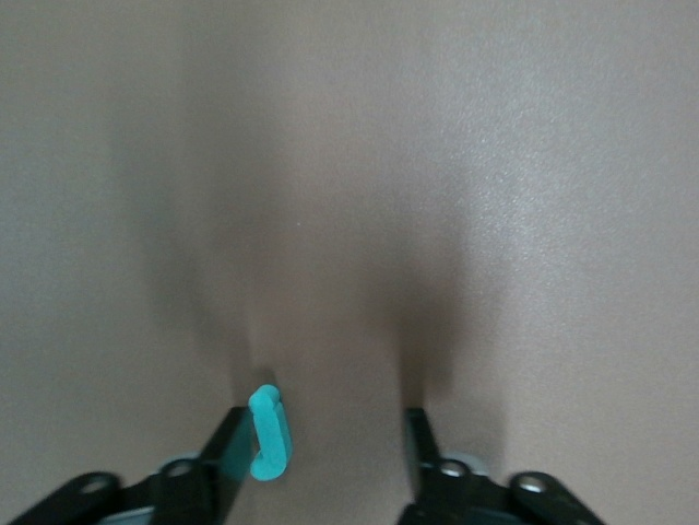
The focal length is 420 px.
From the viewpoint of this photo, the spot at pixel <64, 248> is 16.3 cm away.
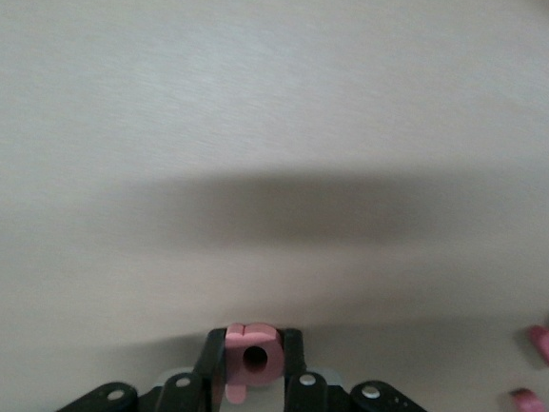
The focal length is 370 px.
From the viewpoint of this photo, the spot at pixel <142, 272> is 15.2 cm away.
